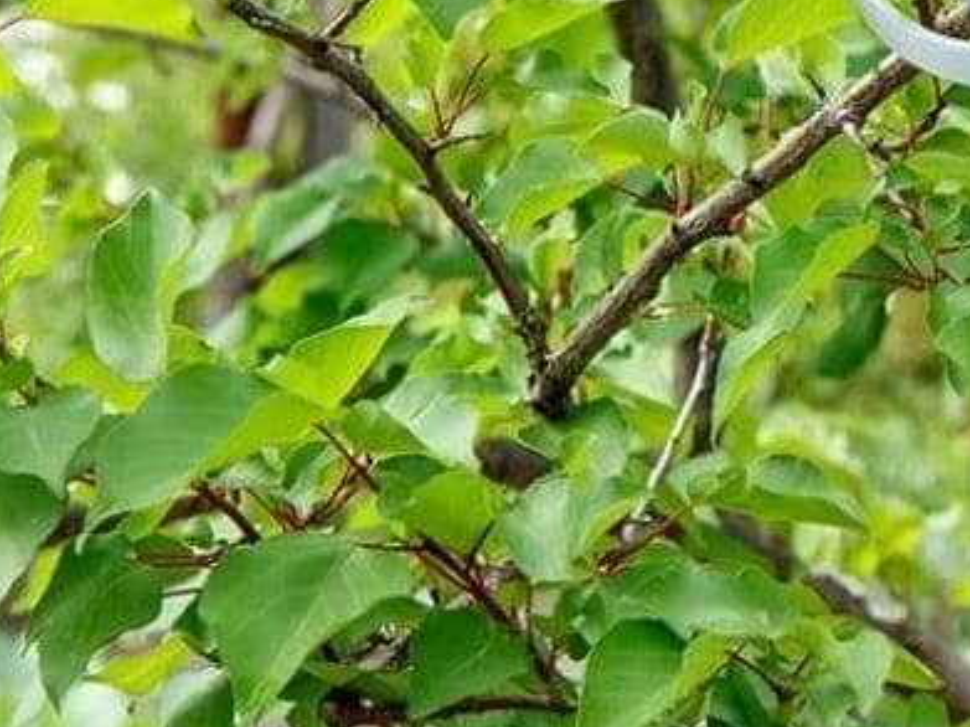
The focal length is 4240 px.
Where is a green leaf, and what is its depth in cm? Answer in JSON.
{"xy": [189, 435], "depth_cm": 106.2}
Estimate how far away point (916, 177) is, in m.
1.154
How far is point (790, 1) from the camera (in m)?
1.167
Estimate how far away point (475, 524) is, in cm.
110.4
